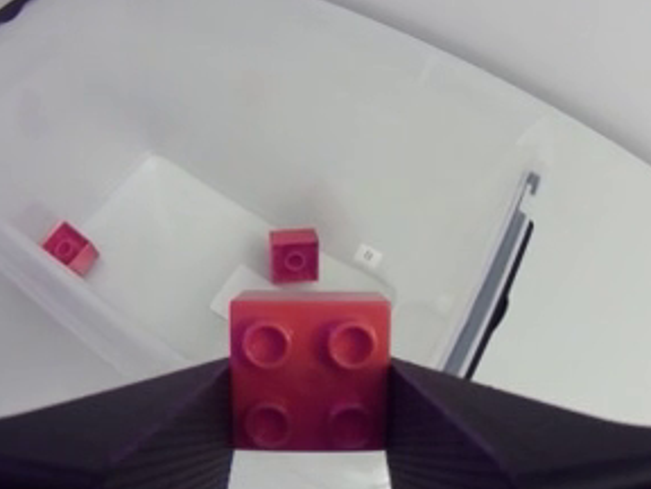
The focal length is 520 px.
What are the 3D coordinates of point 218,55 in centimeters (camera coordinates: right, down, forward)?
(-7.1, -12.6, 32.2)

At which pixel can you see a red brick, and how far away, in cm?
(317,342), 9.5 cm

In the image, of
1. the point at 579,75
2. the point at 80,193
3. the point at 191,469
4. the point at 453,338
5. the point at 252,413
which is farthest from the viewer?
the point at 579,75

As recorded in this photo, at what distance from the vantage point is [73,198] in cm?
36.9

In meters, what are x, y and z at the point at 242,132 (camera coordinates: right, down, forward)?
(-0.060, -0.081, 0.364)

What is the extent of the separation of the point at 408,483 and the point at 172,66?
32.0 centimetres

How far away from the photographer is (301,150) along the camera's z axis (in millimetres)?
371

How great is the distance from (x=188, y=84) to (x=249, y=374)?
0.294 metres

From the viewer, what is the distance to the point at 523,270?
388 millimetres

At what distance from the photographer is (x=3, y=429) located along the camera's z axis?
0.165 ft

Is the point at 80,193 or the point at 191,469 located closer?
the point at 191,469

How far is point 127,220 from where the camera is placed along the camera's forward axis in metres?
0.368

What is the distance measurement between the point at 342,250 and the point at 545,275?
167mm

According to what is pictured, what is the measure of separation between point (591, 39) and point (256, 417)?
48.4 cm

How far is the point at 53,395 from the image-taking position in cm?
29.9

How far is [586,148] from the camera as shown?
46.6 centimetres

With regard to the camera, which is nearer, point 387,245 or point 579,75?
point 387,245

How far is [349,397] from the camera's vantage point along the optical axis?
0.094 m
